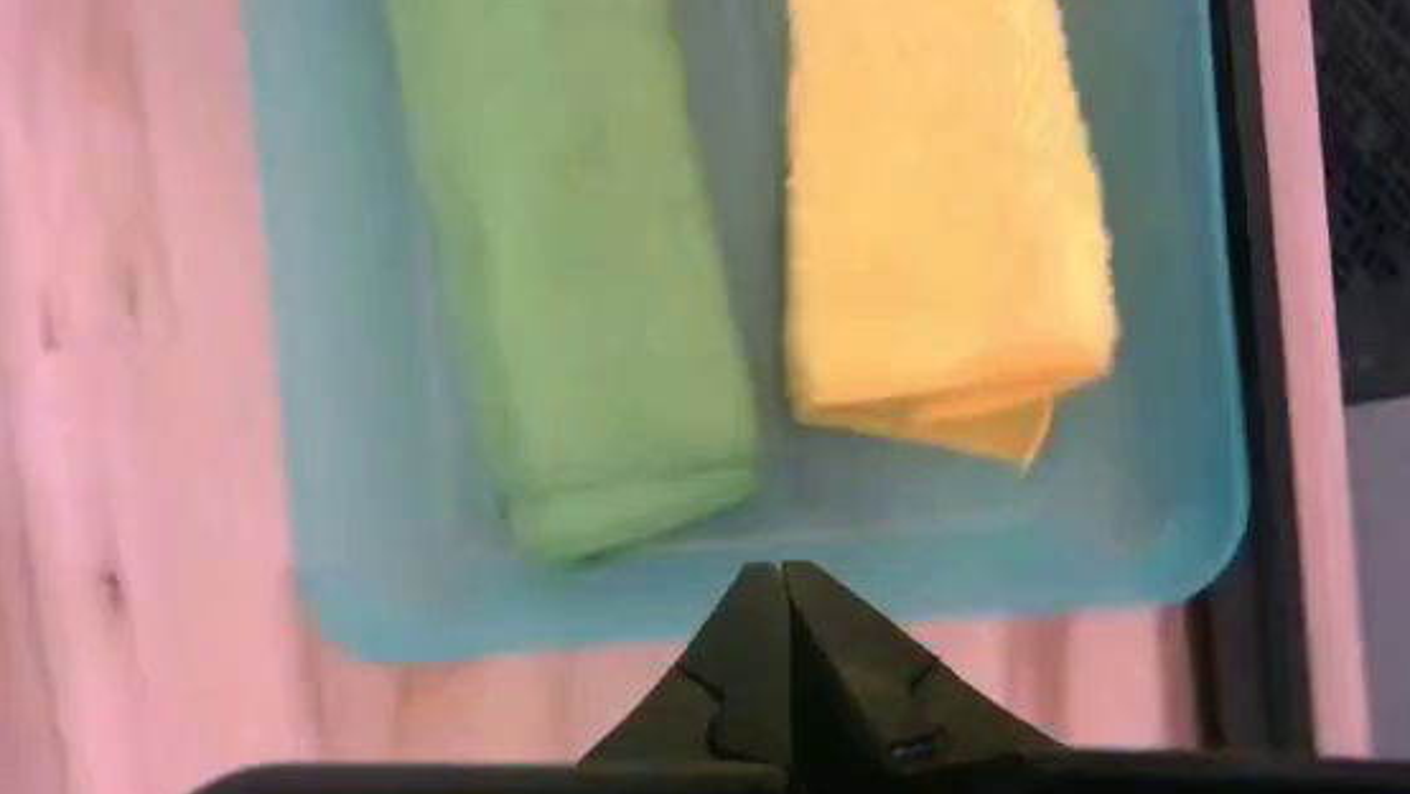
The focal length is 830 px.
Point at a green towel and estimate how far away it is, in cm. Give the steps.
Position in the image: (553, 143)
Edge pixels: (445, 282), (712, 226)
Size in pixels = √((712 − 445)² + (282 − 226)²) = 273 px
True size ≈ 6.6 cm
Distance = focal length × true size / size in pixels = 830 × 6.6 / 273 = 20.1 cm
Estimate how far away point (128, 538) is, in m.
0.24
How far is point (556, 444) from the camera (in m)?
0.19
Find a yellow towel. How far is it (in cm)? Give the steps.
Position in the image: (950, 248)
Edge pixels: (792, 227), (1103, 227)
Size in pixels = 1103 − 792 = 311 px
True size ≈ 7.1 cm
Distance = focal length × true size / size in pixels = 830 × 7.1 / 311 = 18.9 cm
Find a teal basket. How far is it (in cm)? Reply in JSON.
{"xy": [955, 538], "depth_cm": 22.4}
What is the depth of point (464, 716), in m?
0.23
